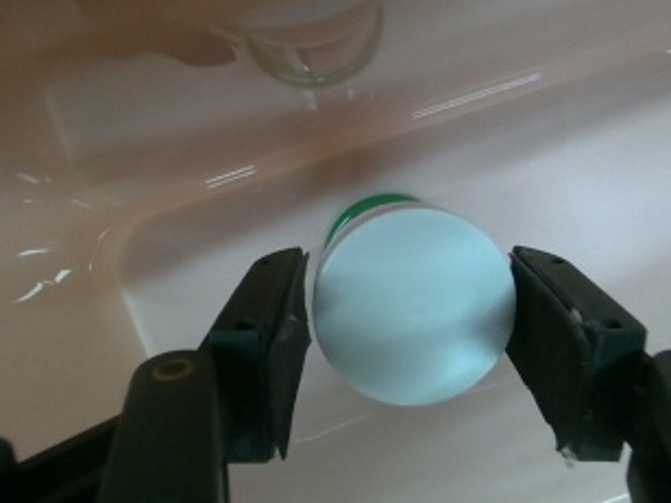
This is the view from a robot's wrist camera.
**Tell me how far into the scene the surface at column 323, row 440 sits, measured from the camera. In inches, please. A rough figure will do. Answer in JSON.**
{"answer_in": 6}

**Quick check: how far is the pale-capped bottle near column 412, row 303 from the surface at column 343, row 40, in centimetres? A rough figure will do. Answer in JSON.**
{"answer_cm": 9}

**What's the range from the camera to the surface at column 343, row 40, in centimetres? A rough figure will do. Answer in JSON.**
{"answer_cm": 13}

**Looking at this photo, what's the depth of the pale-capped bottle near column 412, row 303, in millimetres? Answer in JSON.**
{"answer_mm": 81}

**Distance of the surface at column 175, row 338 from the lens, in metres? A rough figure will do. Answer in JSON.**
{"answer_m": 0.15}

